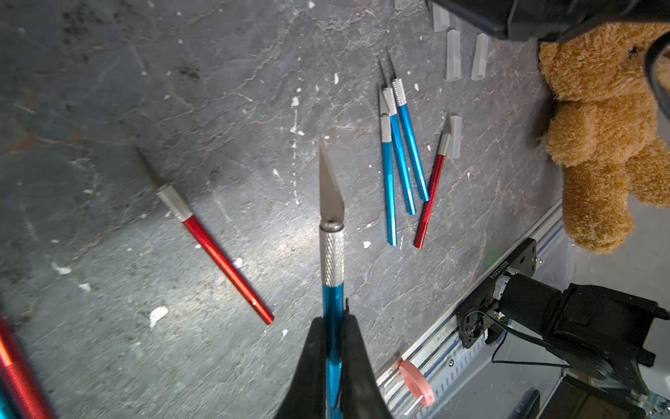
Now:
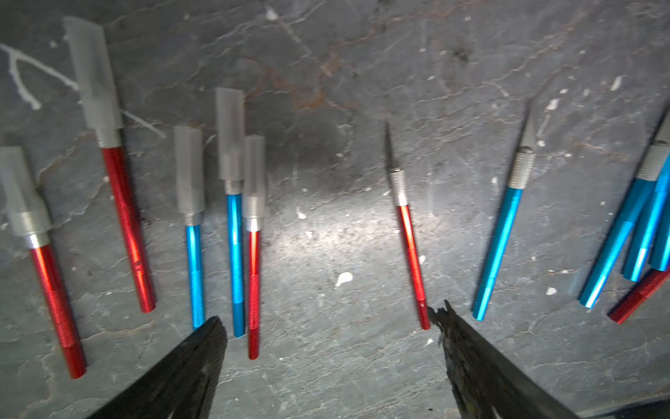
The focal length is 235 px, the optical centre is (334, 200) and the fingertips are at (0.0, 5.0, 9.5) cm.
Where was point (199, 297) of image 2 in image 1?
out of view
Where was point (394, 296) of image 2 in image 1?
[227, 308]
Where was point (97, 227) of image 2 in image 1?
out of view
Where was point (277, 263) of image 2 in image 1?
[53, 336]
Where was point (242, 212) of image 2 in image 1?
out of view
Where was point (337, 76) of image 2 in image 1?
[44, 112]
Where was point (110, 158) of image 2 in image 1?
out of view
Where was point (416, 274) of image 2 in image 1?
[235, 280]
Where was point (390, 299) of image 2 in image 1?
[223, 312]
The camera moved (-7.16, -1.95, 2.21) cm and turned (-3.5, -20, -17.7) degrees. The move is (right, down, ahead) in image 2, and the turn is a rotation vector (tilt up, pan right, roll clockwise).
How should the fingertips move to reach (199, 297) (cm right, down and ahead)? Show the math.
In image 1: out of view, so can't triangulate
Depth by eye ≈ 14.3 cm
Right of the camera ≈ -8.2 cm
Down from the camera ≈ 5.5 cm
From the fingertips = (right, down, depth) - fingertips = (-8.2, 5.5, 14.3) - (0.0, 5.0, 9.5) = (-8.2, 0.5, 4.8) cm
Between the fingers? no
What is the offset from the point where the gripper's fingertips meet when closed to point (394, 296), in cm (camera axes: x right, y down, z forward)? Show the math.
In image 1: (227, 308)
Lens distortion: small
Corrected for the turn = (227, 308) rotated by (3.5, 20, 17.7) degrees = (294, 260)
Parallax in x = 294 - 394 = -100 px
Pixels from centre = 294 - 334 = -40 px
Depth = (focal length * move right - pixels from centre * move ahead) / parallax = (235 * (-7.16) - (-40) * 2.21) / (-100) = (-1682.6 - (-88.4)) / (-100) = -1594.2 / (-100) = 15.9 cm
Right of the camera ≈ 4.1 cm
Down from the camera ≈ 6.1 cm
From the fingertips = (right, down, depth) - fingertips = (4.1, 6.1, 15.9) - (0.0, 5.0, 9.5) = (4.1, 1.1, 6.4) cm
Between the fingers? no
